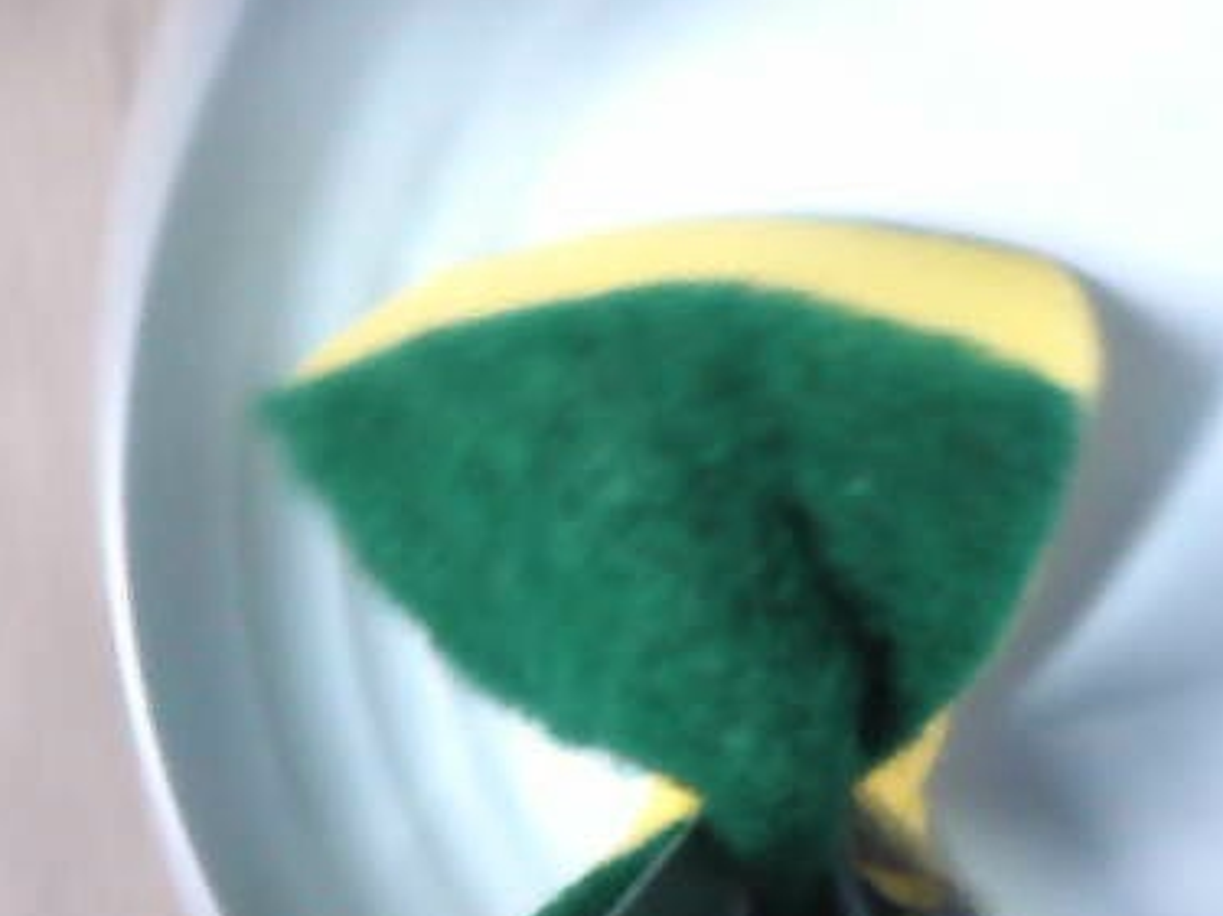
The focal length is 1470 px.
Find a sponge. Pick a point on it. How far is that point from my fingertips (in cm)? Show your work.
Where the fingertips would meet: pixel (790, 826), depth ≈ 13.4 cm
Sponge: pixel (712, 484), depth ≈ 13.5 cm
Ahead = object depth - fingertip depth = 13.5 - 13.4 = 0.1 cm
Right of the fingertips ≈ -0.7 cm
Down from the fingertips ≈ -3.1 cm
Straight-line distance = √(ahead² + right² + down²) = √(0.1² + (-0.7)² + (-3.1)²) = 3.2 cm
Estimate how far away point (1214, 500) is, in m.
0.177
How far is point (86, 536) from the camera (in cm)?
21.4
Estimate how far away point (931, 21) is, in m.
0.173
